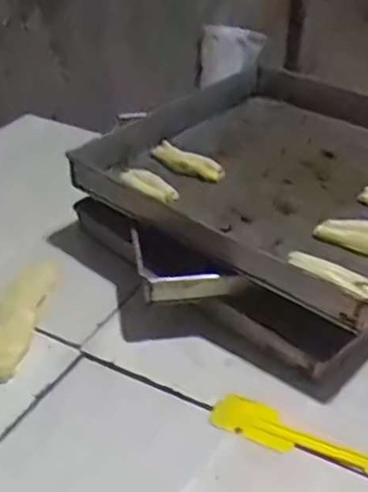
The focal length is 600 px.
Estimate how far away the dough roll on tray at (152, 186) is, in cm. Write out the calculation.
Edge pixels: (123, 171), (177, 199)
Real size ~ 8.3 cm
Apparent size = sqrt((177 - 123)**2 + (199 - 171)**2) = 61 px
Depth = focal length * real size / apparent size = 600 * 8.3 / 61 = 81.6 cm
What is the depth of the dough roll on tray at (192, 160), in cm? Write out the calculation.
Edge pixels: (152, 149), (223, 177)
Real size ~ 11.1 cm
Apparent size = sqrt((223 - 152)**2 + (177 - 149)**2) = 76 px
Depth = focal length * real size / apparent size = 600 * 11.1 / 76 = 87.6 cm
